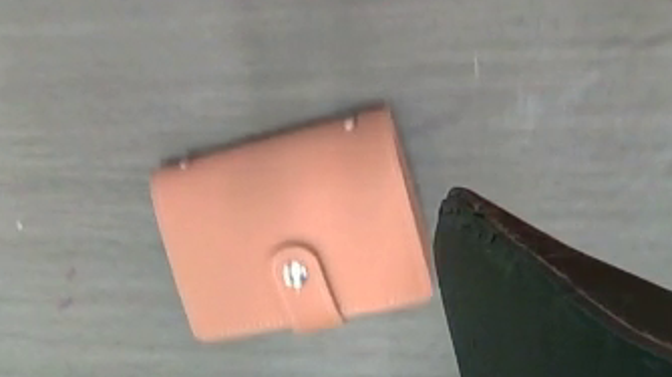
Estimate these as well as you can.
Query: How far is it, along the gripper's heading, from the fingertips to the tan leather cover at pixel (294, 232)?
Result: 86 mm.
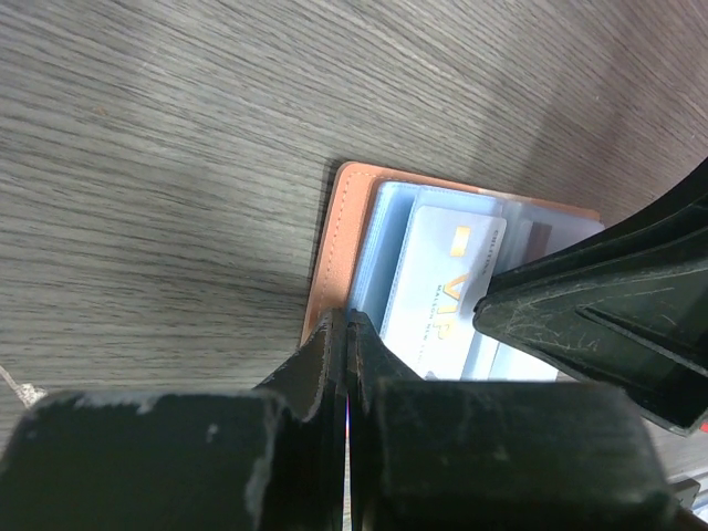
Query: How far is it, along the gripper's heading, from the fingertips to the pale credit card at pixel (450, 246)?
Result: 27 mm.
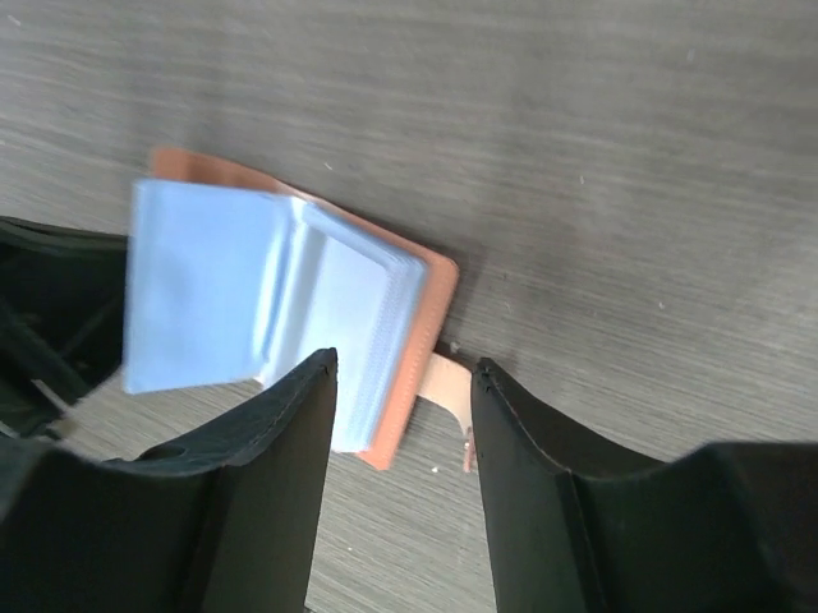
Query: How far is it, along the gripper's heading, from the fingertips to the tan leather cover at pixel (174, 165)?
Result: 130 mm.
